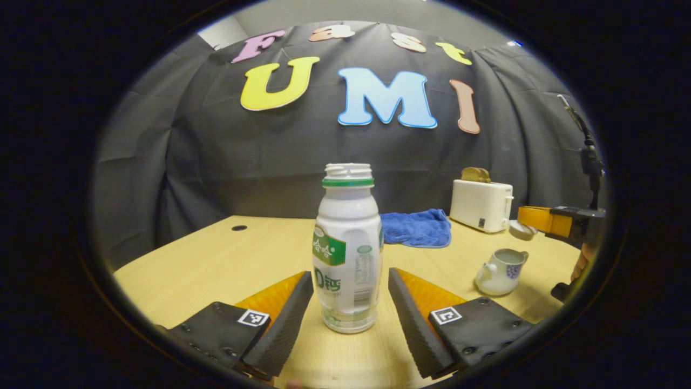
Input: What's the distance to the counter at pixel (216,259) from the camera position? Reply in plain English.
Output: Seen from the camera, the counter at pixel (216,259) lies at a depth of 294 millimetres.
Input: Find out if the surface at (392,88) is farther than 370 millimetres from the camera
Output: Yes
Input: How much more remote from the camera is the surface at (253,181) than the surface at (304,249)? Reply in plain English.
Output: Behind the surface at (304,249), at a greater camera distance, sits the surface at (253,181), by 202 millimetres.
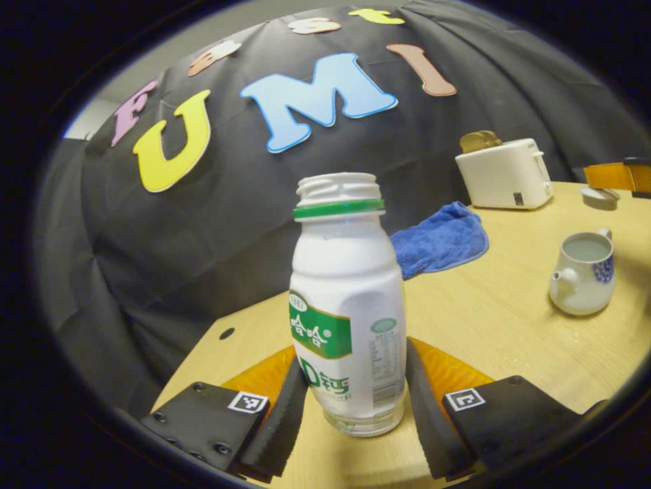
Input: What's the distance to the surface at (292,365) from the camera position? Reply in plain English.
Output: Seen from the camera, the surface at (292,365) lies at a depth of 103 millimetres.
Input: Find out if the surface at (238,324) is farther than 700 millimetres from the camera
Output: No
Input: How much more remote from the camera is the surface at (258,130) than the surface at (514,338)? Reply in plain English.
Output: Behind the surface at (514,338), at a greater camera distance, sits the surface at (258,130), by 348 millimetres.
